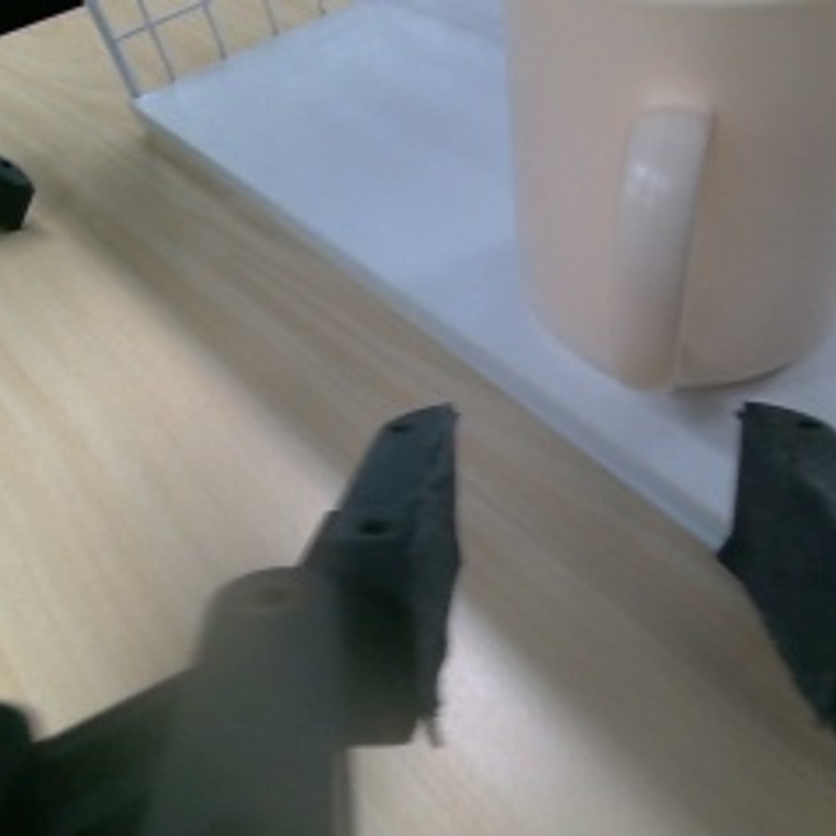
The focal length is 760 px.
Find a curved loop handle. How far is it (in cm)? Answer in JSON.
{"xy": [669, 138], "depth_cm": 12.6}
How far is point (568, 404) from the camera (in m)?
0.185
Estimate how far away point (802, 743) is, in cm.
14.5
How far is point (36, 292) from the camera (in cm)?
25.1
